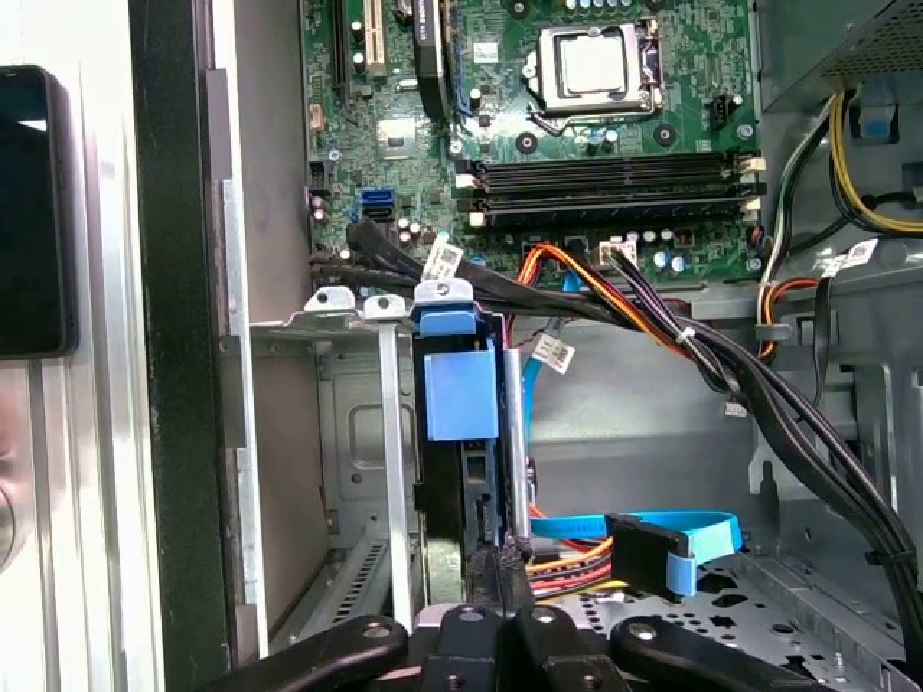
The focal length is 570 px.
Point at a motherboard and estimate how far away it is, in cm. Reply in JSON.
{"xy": [492, 126], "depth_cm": 30.9}
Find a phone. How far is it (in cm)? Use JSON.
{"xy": [36, 273], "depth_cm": 32.1}
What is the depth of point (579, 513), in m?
0.325
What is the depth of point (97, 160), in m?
0.333
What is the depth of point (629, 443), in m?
0.325
